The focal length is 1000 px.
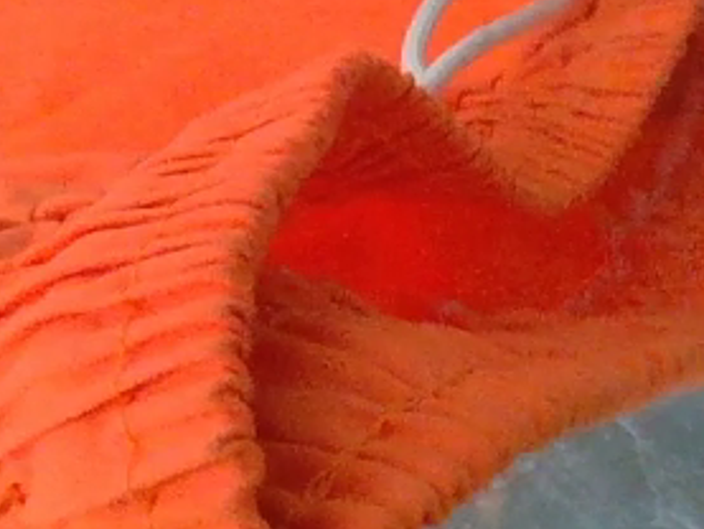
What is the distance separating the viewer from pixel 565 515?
0.327m

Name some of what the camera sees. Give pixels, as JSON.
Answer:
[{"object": "pale drawstring", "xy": [494, 31]}]

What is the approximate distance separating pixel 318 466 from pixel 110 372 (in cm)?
2.0

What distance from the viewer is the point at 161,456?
0.079 meters

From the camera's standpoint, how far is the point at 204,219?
90 millimetres

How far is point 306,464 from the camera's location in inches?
3.30

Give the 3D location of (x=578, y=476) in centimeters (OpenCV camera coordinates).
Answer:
(7.0, 6.6, 32.3)

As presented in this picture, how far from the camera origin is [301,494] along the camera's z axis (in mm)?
81

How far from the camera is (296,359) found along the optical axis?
0.092 metres

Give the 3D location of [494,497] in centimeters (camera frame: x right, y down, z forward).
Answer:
(4.7, 7.9, 34.6)

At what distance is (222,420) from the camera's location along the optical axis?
0.255 ft

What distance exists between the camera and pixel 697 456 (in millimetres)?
295
